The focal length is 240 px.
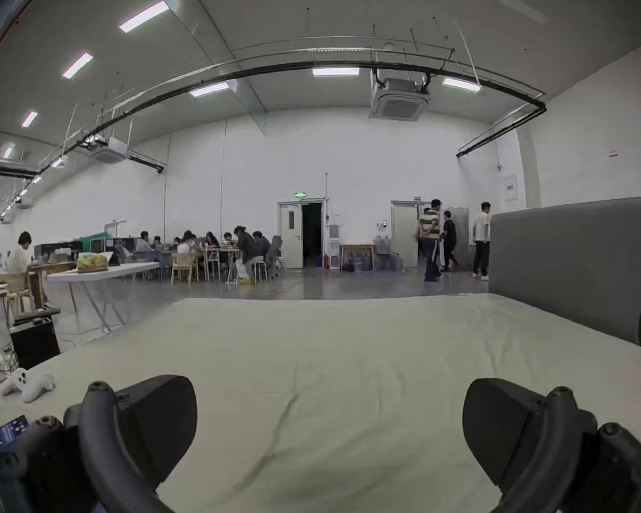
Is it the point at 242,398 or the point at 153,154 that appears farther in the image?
the point at 153,154

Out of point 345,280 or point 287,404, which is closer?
point 287,404

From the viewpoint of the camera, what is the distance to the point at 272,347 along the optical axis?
0.71 metres

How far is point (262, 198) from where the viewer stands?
24.303 ft

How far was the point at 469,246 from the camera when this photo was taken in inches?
241.73

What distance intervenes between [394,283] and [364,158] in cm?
438.4

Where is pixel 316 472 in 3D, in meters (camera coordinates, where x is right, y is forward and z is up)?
(-0.010, 0.253, -0.314)

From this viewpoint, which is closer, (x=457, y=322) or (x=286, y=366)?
(x=286, y=366)

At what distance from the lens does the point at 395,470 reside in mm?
242

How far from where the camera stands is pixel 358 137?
7.11 meters

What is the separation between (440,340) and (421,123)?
27.860 ft

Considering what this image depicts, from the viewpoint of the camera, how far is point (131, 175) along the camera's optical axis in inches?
291.72

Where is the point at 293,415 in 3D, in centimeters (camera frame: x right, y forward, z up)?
(-5.7, 39.3, -30.6)

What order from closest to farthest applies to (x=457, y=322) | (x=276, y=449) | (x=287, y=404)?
(x=276, y=449), (x=287, y=404), (x=457, y=322)

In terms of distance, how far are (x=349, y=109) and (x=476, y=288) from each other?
671.8 cm

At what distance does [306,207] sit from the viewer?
7.56 metres

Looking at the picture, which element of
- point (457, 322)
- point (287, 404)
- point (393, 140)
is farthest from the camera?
point (393, 140)

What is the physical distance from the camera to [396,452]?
279 mm

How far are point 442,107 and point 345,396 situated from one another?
895.5 cm

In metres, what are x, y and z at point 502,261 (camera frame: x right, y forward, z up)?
(1.082, 1.143, -0.019)

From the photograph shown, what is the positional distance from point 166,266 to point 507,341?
21.390ft

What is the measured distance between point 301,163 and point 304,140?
2.670 feet

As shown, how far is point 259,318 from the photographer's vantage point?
1013 mm
